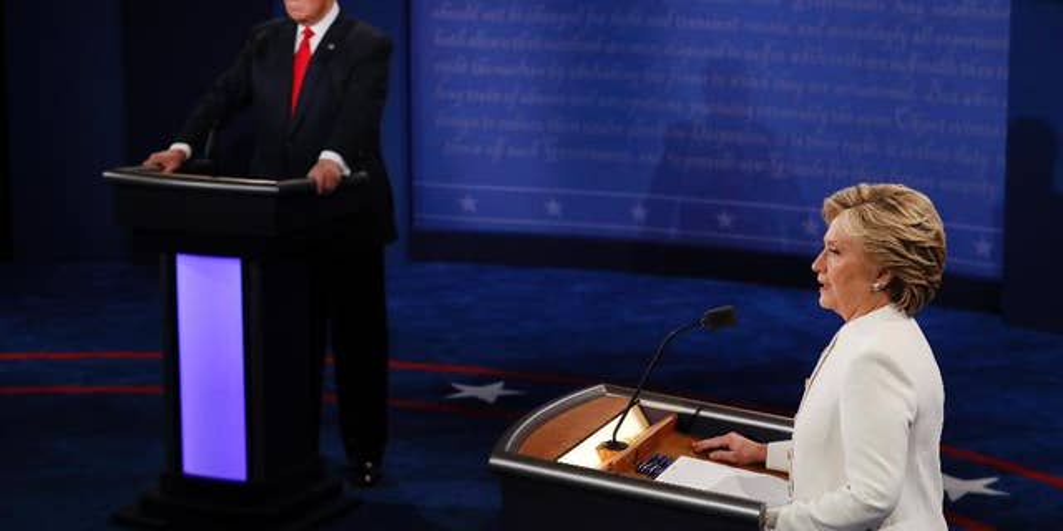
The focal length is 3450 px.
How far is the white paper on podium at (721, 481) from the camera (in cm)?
638.7
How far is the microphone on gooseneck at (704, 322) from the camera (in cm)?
643.0
